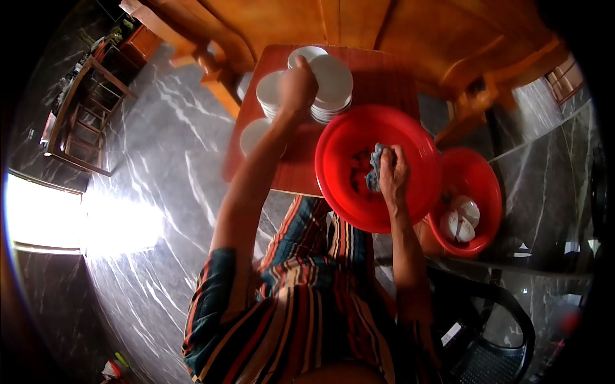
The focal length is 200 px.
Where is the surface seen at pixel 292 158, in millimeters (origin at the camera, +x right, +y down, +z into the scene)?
(-39, -92, 534)

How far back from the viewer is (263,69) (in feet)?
1.945

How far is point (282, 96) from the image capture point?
31.2 cm

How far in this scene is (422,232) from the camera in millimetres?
612

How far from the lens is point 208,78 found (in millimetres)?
722

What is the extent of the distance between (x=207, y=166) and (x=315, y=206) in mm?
833

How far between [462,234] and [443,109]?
2.842ft

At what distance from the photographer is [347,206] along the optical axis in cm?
39.8

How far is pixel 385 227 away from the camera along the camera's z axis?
375 mm

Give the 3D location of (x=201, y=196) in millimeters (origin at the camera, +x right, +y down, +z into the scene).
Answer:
(-624, 24, 1048)

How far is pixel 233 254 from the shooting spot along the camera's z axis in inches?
9.28

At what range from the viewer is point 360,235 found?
0.528 metres

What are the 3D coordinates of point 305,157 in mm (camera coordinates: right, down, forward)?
(-4, -96, 539)

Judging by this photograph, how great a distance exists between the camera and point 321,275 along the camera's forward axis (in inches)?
17.74
